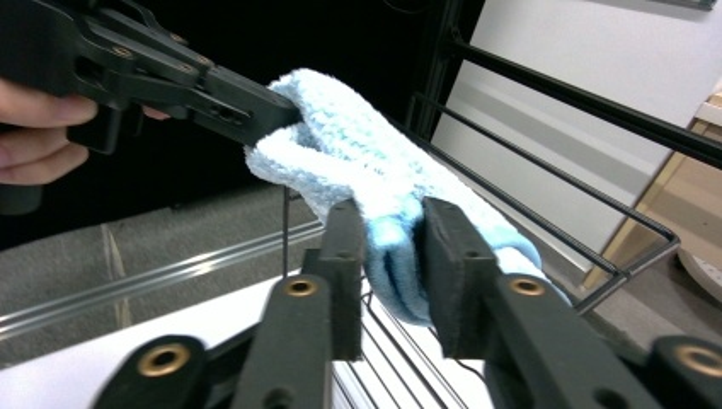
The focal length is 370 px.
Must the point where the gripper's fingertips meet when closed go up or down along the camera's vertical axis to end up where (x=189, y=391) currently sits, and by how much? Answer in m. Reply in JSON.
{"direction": "down", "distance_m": 0.017}

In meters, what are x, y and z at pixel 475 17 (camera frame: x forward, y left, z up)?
(1.194, -0.379, 0.610)

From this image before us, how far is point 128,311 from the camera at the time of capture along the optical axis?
1.124 meters

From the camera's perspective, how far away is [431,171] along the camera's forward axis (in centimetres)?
13.7

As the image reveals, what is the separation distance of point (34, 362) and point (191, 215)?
3.937 ft

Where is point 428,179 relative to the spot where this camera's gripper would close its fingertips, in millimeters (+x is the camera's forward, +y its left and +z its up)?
(18, -15, 17)

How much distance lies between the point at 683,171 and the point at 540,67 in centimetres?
52.9

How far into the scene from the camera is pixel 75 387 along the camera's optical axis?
330 mm

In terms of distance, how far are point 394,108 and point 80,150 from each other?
147.0cm

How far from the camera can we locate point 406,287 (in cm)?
9.8

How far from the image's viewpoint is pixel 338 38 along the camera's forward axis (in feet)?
4.042

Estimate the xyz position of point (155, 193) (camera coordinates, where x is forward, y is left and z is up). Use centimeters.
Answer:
(126.6, 70.1, 4.2)

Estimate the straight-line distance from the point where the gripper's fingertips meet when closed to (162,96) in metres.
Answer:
0.108

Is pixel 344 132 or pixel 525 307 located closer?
pixel 525 307

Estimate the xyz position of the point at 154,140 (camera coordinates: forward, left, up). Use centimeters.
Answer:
(115.3, 64.4, 20.4)

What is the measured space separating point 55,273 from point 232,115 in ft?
4.584

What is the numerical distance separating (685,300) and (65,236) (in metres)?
2.273

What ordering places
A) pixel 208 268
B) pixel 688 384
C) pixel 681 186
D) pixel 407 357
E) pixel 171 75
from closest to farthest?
1. pixel 688 384
2. pixel 171 75
3. pixel 407 357
4. pixel 681 186
5. pixel 208 268

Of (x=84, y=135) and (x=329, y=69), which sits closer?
(x=84, y=135)

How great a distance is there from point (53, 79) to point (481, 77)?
1565 mm

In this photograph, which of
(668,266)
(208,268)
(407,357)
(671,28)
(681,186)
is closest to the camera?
(407,357)

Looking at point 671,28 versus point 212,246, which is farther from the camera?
point 212,246

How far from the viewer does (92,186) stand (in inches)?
44.78

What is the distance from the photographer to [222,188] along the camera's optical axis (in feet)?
4.619

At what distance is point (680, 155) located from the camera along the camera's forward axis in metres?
1.025

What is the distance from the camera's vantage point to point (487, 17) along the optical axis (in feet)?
4.519

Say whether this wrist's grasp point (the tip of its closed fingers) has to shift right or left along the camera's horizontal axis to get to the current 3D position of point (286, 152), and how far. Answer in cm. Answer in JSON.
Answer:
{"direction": "left", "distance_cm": 4.0}
